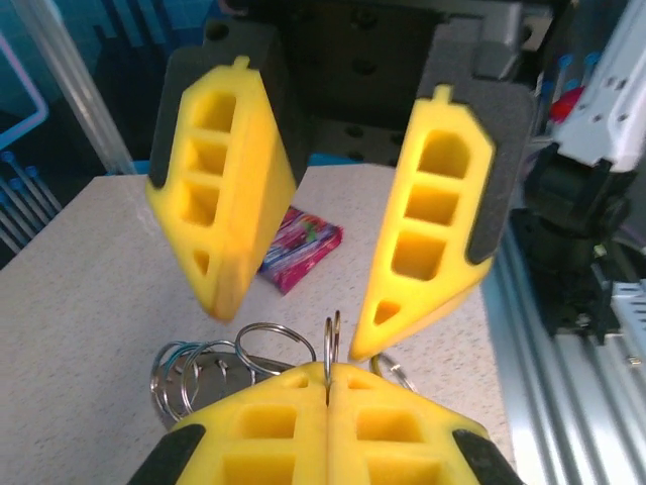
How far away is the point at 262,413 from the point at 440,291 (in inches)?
1.76

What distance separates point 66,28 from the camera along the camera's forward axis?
675mm

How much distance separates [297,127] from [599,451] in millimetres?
364

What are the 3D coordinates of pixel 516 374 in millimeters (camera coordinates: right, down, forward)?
(187, 128, 376)

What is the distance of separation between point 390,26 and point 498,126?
3.9 centimetres

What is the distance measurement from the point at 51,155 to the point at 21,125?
0.217 feet

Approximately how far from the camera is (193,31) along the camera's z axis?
65.4 centimetres

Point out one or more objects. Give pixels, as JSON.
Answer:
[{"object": "keyring", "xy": [203, 367]}]

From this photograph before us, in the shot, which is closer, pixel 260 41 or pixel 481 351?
pixel 260 41

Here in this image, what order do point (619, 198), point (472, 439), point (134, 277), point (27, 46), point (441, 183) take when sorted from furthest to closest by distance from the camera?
point (27, 46) > point (134, 277) > point (619, 198) > point (441, 183) > point (472, 439)

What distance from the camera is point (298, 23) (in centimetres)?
10.6

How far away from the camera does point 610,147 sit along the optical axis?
338mm

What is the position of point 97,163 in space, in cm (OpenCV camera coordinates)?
(-46.2, -16.1, 79.9)

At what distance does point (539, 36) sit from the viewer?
101 millimetres

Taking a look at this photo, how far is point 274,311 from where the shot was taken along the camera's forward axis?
473 mm

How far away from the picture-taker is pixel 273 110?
0.365 ft

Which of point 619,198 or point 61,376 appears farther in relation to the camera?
point 61,376

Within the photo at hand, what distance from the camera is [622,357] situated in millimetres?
372
